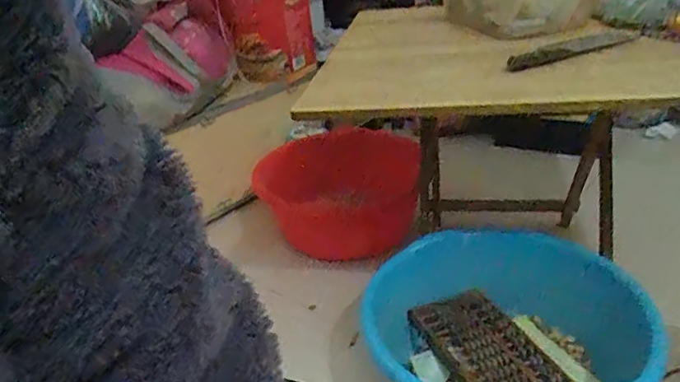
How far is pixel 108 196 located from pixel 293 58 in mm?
1376

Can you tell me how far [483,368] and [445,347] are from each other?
75 mm

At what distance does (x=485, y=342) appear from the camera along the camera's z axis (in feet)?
3.313

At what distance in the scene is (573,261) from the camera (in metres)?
1.012

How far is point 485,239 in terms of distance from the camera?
1125 mm

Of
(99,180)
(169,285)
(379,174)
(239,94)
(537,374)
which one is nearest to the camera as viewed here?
(99,180)

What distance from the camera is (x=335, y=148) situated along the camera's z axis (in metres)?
1.471

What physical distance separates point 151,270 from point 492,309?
37.42 inches

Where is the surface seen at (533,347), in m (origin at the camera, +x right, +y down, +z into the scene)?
(0.353, 0.284, 0.999)

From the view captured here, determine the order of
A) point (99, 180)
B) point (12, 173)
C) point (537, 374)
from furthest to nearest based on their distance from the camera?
1. point (537, 374)
2. point (99, 180)
3. point (12, 173)

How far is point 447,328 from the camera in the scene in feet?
3.365

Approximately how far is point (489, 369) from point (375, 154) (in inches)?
23.94

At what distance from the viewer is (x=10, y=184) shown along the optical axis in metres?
0.197

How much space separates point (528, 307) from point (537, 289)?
57 mm

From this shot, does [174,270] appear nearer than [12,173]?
No

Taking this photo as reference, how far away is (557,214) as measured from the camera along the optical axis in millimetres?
1514

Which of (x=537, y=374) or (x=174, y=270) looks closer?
(x=174, y=270)

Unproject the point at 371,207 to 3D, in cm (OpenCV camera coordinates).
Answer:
(8.3, 4.4, 143.3)

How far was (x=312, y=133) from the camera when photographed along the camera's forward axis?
1567 mm

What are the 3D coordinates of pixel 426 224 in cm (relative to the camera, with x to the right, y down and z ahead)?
(21.2, 8.2, 135.2)

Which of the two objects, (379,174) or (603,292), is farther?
(379,174)

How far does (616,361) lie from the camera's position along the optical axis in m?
1.075

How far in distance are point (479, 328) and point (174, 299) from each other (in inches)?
34.80
